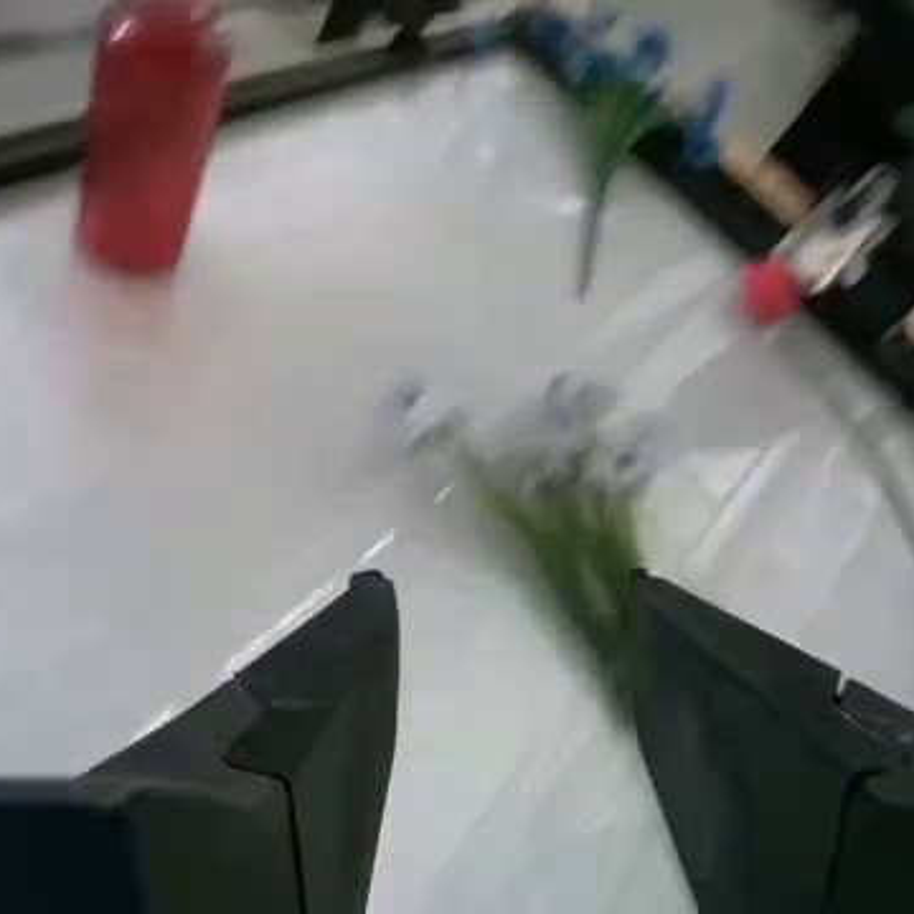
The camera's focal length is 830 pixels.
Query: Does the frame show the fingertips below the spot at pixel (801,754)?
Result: No.
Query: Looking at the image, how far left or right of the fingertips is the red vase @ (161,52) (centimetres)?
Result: 11.6cm left or so.
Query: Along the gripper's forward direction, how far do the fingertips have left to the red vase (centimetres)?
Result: Looks like 24.2cm.
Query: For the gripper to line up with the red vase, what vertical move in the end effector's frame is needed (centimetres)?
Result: Shift 9.6cm up to line up.
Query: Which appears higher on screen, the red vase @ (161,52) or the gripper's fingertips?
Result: In the picture, the red vase @ (161,52) appears higher than the gripper's fingertips.
